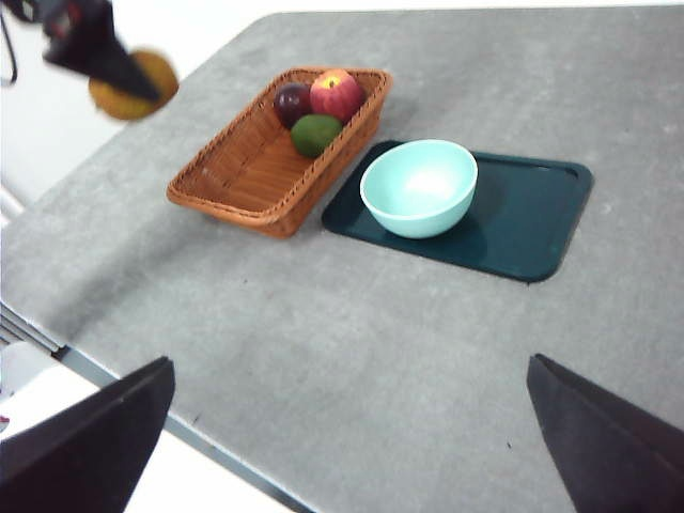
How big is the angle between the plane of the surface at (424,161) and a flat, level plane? 62°
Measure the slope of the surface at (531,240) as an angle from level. 2°
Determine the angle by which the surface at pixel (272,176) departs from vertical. 89°
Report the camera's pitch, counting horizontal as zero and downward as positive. 46°
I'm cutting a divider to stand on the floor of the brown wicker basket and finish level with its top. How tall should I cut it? 5.5cm
